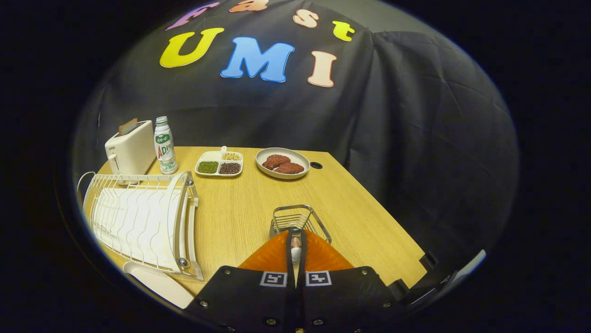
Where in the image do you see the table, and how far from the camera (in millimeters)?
[370,217], 409 millimeters

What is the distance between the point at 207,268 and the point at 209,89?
0.754 m

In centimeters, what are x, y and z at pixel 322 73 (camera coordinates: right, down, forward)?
(15.1, -60.3, 70.1)

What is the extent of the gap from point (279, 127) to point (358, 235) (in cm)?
69.0

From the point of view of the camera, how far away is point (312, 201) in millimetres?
444

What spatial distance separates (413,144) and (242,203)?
0.899 m

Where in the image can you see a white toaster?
(131, 148)

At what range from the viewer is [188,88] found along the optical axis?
0.476 m

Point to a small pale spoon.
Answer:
(295, 250)

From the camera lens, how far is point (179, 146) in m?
0.616

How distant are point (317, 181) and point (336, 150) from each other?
1.779ft

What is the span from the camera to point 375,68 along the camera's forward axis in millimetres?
729

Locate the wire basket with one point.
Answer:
[318, 221]

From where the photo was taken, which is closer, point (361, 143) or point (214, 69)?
point (214, 69)

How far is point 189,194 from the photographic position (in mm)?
321

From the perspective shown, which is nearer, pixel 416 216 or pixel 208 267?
pixel 208 267

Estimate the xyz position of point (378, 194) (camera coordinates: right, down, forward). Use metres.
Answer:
(0.571, 0.215, 0.920)

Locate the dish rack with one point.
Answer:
[141, 217]

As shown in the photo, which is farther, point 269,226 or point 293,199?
point 293,199

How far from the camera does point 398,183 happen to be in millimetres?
784

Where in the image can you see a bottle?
[164,145]

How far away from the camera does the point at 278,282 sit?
0.055 metres

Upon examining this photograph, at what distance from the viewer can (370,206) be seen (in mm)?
465
